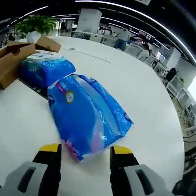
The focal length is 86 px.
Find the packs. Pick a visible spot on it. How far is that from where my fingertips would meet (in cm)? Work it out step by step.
Where the fingertips would meet: at (93, 139), depth ≈ 12.8 cm
Packs: at (88, 114), depth ≈ 10.4 cm
Ahead = object depth - fingertip depth = 10.4 - 12.8 = -2.4 cm
Right of the fingertips ≈ -0.8 cm
Down from the fingertips ≈ -4.4 cm
Total distance = √(ahead² + right² + down²) = √((-2.4)² + (-0.8)² + (-4.4)²) = 5.1 cm
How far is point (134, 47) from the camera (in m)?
1.472
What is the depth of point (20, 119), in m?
0.131
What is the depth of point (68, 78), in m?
0.133
